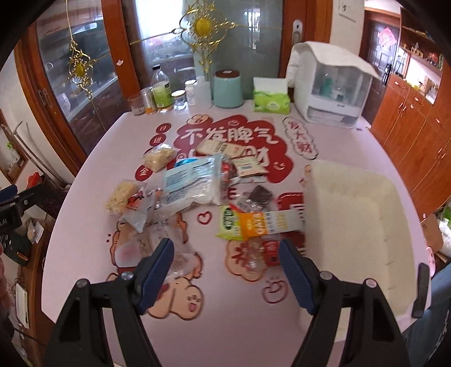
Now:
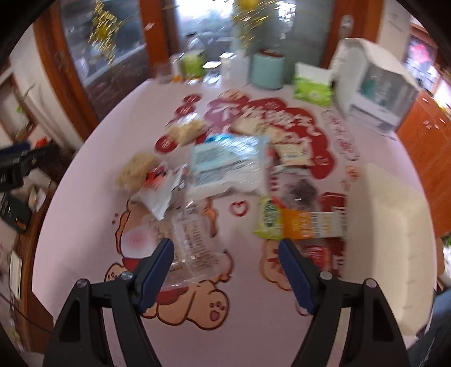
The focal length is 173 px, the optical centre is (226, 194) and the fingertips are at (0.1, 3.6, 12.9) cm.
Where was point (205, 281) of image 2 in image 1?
[180, 278]
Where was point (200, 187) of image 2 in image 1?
[170, 204]
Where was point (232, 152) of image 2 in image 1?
[193, 173]
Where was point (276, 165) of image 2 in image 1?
[233, 177]
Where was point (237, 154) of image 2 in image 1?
[197, 173]
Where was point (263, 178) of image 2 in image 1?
[216, 191]
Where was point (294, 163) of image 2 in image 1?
[248, 173]
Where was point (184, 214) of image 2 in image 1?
[158, 228]
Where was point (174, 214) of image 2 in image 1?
[151, 229]
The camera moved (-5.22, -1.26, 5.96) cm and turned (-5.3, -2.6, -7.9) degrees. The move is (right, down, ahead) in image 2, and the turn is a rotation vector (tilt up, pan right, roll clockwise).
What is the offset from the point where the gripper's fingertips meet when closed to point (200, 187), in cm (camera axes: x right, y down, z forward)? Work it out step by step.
In image 1: (170, 204)
Lens distortion: too large to triangulate
Depth ≈ 26.1 cm
Right of the camera = (x - centre x) * depth / focal length = (200 - 226) * 26.1 / 173 = -3.9 cm
Down from the camera = (y - centre y) * depth / focal length = (187 - 194) * 26.1 / 173 = -1.1 cm
From the fingertips = (right, down, depth) - fingertips = (-3.9, -1.1, 26.1) - (0.1, 3.6, 12.9) = (-4.0, -4.7, 13.2) cm
Between the fingers? no
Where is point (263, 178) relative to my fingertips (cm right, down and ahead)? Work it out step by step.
In image 1: (216, 191)
Lens distortion: small
Without the rotation = (216, 191) rotated by (5.3, 2.6, 7.9) degrees = (225, 174)
Parallax in x = 225 - 263 = -38 px
Pixels from centre = 225 - 226 = -1 px
Depth = (focal length * move right - pixels from centre * move ahead) / parallax = (173 * (-5.22) - (-1) * 5.96) / (-38) = (-903.06 - (-5.96)) / (-38) = -897.1 / (-38) = 23.6 cm
Right of the camera = (x - centre x) * depth / focal length = (263 - 226) * 23.6 / 173 = 5.0 cm
Down from the camera = (y - centre y) * depth / focal length = (178 - 194) * 23.6 / 173 = -2.2 cm
From the fingertips = (right, down, depth) - fingertips = (5.0, -2.2, 23.6) - (0.1, 3.6, 12.9) = (4.9, -5.8, 10.7) cm
Between the fingers? no
